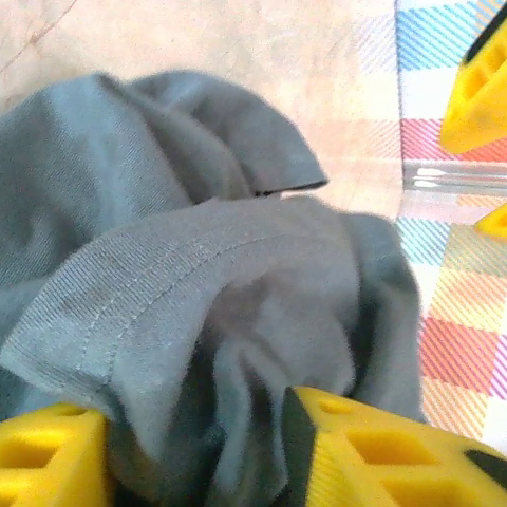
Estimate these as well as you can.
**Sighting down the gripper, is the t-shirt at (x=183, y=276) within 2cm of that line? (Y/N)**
N

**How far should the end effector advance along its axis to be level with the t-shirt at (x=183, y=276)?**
Looks like 5mm.

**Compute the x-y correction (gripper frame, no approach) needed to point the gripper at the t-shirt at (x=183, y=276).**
Go 5mm left and 32mm up.

